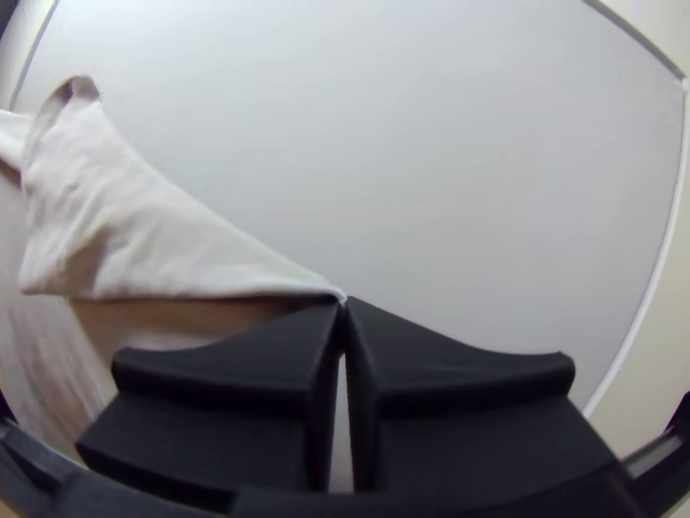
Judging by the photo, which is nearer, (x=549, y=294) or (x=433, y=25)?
(x=433, y=25)

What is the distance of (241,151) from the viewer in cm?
53.2

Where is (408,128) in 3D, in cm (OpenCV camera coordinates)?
(10.4, -21.0, 49.7)

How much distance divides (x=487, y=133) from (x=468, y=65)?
126 millimetres

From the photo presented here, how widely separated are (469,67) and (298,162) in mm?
341

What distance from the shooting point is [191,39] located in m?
0.49

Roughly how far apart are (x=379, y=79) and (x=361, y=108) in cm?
6.2

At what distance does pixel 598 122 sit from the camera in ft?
1.50

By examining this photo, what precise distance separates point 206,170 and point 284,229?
18.3 cm

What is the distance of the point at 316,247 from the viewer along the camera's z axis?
0.55 m

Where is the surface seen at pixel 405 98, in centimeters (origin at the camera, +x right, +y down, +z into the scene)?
(10.1, -26.1, 48.8)

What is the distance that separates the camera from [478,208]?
51.1cm

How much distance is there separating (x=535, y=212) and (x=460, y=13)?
1.264 feet

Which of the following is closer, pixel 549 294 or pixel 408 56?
pixel 408 56

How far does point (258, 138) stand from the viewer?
0.53 metres

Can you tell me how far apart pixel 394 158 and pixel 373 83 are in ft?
0.44

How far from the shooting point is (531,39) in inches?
17.29

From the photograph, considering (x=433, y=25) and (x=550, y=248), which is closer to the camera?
(x=433, y=25)

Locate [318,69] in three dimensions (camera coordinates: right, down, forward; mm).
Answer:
(-45, -319, 491)

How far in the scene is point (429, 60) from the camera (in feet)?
1.54

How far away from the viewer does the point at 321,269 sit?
0.55 m
